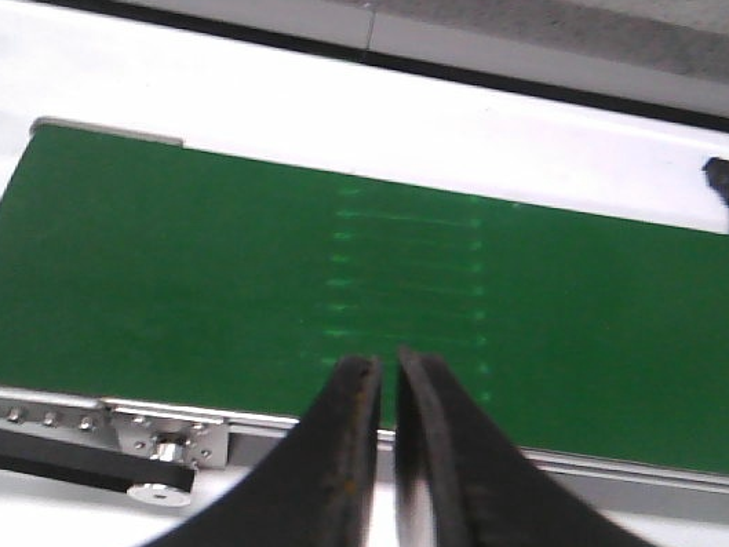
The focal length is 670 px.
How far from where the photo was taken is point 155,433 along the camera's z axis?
306 millimetres

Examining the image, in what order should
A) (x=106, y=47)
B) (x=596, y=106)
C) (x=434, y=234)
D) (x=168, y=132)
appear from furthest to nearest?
(x=596, y=106), (x=106, y=47), (x=168, y=132), (x=434, y=234)

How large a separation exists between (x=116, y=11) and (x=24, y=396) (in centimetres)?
34.4

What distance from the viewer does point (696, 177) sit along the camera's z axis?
0.52 metres

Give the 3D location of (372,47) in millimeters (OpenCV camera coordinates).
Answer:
(7, -179, 530)

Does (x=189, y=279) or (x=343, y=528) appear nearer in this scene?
(x=343, y=528)

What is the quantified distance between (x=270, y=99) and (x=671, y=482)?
0.36m

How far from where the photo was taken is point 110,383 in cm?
29.6

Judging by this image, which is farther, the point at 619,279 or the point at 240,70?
the point at 240,70

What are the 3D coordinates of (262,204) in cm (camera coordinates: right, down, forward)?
(-5.4, -3.7, 35.8)

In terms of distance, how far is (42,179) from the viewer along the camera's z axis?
346 millimetres

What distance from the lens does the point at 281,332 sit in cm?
32.1

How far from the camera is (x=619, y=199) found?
49.7 centimetres

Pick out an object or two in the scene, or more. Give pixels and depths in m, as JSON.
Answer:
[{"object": "green belt", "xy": [225, 261], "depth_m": 0.337}]

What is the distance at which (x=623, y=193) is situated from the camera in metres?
0.50

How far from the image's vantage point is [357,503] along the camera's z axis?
0.246 ft

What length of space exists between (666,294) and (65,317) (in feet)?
1.00

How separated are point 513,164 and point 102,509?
34.6cm
